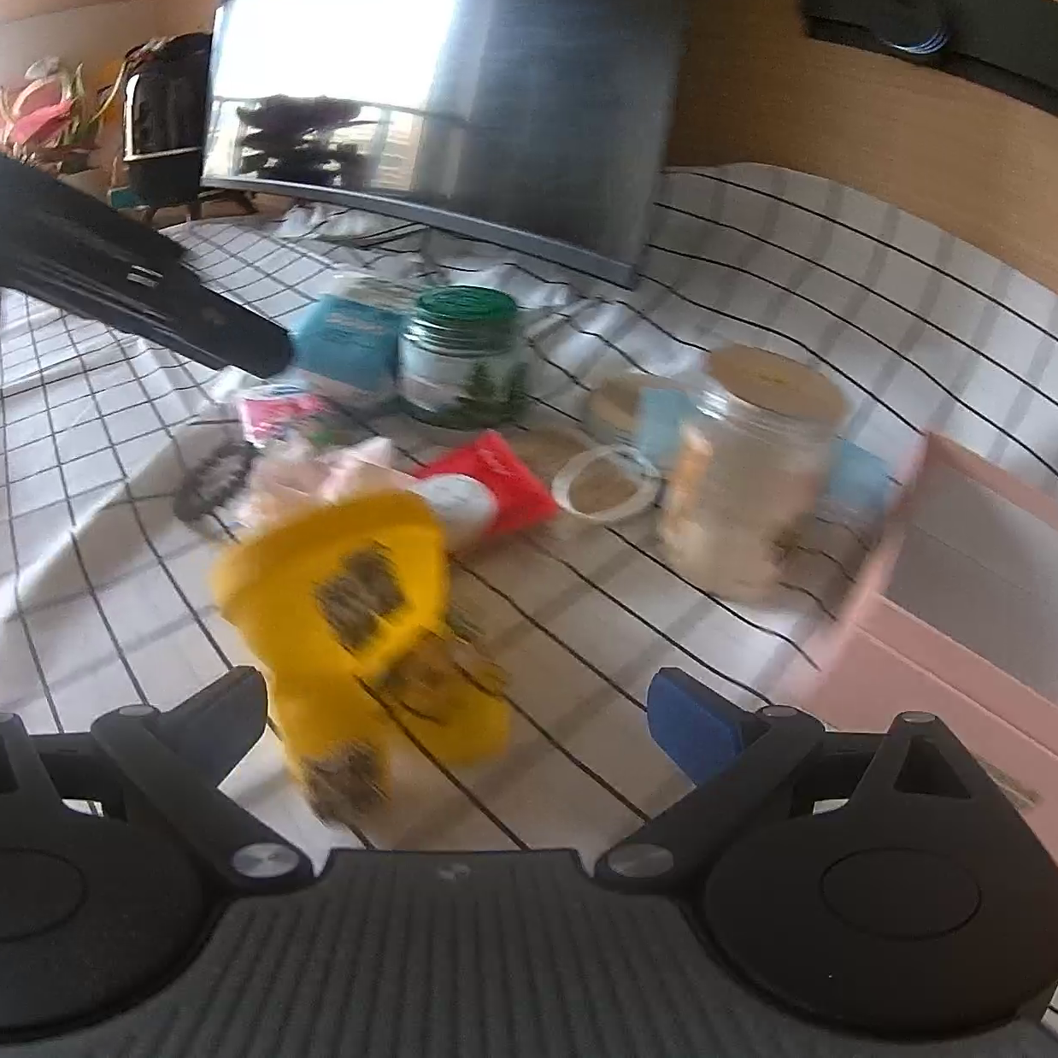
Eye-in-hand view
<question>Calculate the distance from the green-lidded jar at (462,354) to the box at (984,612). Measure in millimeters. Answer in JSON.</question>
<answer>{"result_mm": 356}</answer>
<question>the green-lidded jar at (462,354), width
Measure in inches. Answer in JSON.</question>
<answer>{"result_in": 2.9}</answer>
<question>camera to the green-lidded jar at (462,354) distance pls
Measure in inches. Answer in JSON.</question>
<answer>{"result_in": 14.0}</answer>
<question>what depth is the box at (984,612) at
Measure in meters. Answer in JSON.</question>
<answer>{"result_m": 0.283}</answer>
